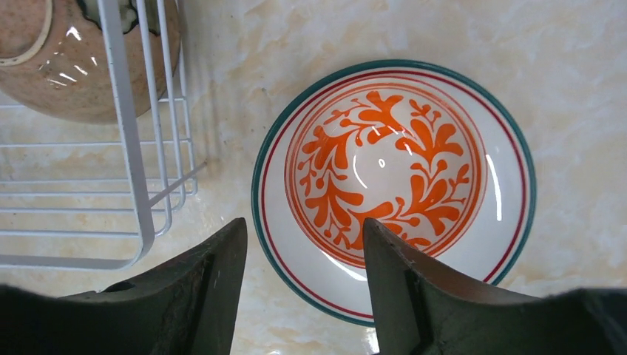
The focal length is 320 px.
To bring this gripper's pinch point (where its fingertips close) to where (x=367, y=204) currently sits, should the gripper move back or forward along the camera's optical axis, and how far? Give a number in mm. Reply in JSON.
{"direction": "forward", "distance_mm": 82}

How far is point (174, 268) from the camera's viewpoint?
86 millimetres

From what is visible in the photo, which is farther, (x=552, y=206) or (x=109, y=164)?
(x=109, y=164)

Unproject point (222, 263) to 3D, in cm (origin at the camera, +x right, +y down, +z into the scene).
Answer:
(-3.0, 2.8, 10.5)

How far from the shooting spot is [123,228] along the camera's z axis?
0.288m

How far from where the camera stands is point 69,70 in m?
0.175

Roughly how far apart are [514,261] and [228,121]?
0.237 meters

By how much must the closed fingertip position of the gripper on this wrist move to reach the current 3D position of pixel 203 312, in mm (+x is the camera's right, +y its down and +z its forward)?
(-26, 16, -62)

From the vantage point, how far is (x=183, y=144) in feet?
0.865

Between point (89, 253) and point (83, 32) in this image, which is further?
point (89, 253)

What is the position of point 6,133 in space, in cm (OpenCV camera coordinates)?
(-27.3, -4.1, 28.1)

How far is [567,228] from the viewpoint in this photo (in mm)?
241

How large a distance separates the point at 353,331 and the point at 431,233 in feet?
0.445

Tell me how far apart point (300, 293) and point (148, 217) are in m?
0.140

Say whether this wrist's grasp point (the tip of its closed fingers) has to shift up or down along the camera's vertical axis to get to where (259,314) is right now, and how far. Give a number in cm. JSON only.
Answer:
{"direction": "down", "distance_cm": 10.2}

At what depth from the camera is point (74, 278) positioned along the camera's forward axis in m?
0.307

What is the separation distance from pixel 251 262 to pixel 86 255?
16.2 cm

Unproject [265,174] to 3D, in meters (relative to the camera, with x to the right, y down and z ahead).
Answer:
(-0.036, -0.004, 0.239)

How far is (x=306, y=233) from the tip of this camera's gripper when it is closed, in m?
0.050

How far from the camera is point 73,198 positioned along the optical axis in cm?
28.8

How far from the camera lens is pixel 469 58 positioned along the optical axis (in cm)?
22.4

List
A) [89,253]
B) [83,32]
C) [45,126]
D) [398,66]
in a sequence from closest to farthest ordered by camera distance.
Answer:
[83,32] → [398,66] → [45,126] → [89,253]

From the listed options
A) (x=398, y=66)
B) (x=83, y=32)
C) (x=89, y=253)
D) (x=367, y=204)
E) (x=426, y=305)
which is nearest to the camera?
(x=426, y=305)

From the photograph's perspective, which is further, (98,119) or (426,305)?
(98,119)

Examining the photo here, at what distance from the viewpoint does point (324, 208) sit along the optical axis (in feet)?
0.706

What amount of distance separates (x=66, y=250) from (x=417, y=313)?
34.6 centimetres

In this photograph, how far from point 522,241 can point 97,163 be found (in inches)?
13.57
